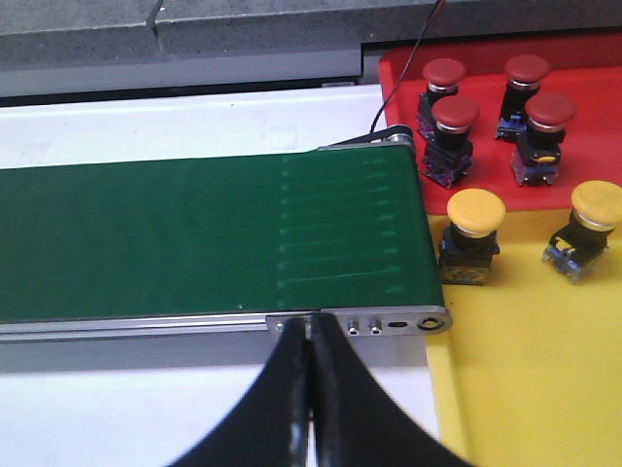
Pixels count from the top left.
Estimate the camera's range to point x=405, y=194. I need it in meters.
0.350 meters
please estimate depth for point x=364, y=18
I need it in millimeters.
495 millimeters
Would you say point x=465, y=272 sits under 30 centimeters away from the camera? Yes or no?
No
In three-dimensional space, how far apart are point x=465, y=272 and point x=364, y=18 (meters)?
0.288 meters
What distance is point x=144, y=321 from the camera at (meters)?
0.304 meters
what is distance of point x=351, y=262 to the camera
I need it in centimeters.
31.5 centimeters
